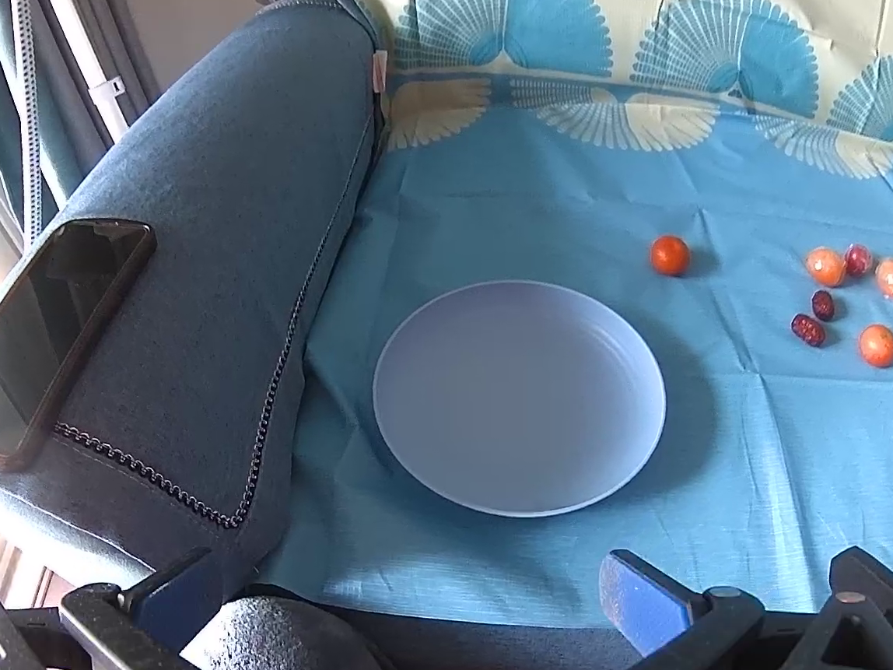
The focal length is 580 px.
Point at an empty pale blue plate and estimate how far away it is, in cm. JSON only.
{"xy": [519, 397], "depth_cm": 40.0}
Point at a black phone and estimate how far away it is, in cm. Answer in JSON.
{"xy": [42, 338], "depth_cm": 25.2}
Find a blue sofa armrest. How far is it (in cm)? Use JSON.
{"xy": [215, 222], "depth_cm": 34.3}
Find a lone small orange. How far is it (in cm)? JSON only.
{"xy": [670, 254], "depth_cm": 45.7}
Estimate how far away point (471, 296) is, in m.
0.436
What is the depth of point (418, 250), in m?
0.510
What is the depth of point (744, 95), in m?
0.573
